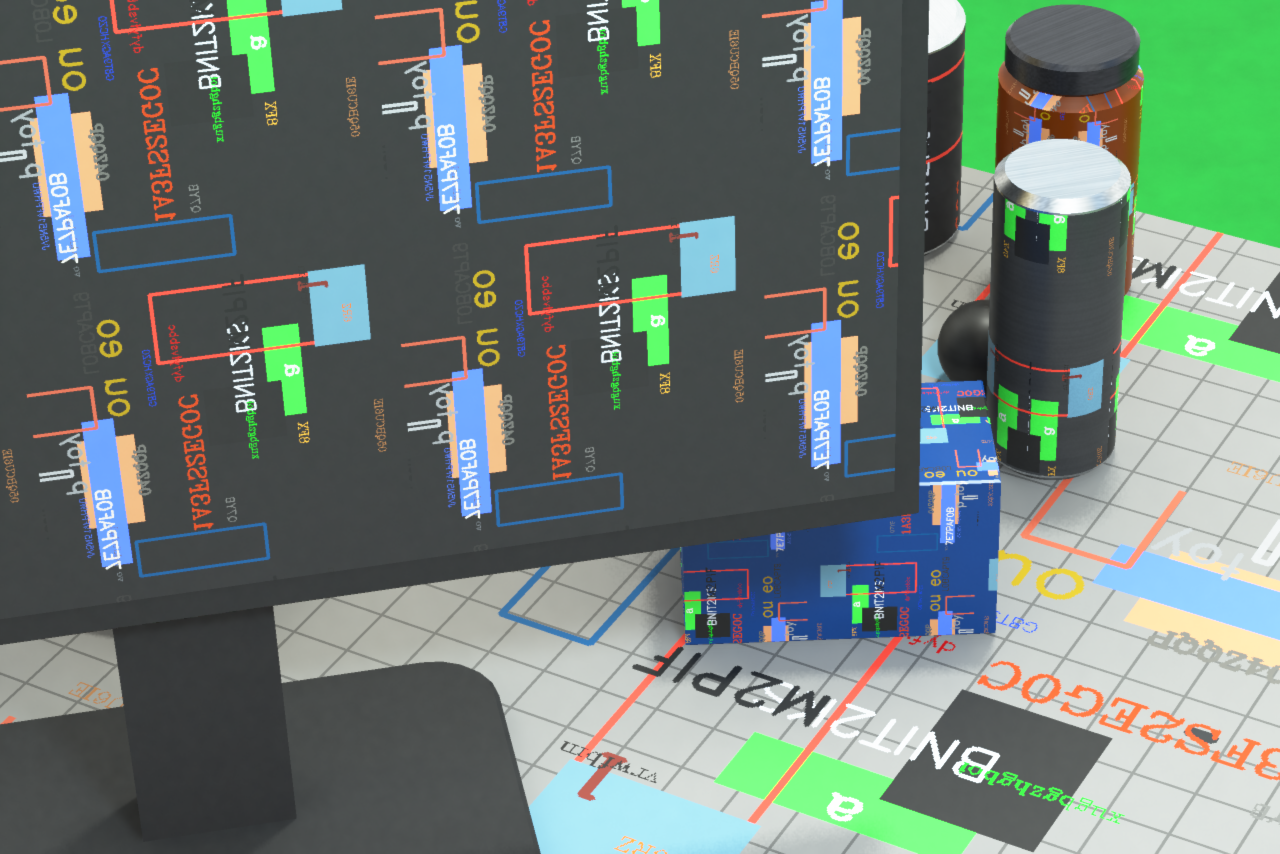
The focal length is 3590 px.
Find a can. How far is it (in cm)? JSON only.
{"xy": [1056, 307], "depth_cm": 140.4}
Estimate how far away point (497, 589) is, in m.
1.409
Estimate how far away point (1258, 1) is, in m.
3.187
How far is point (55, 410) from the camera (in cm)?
115.7
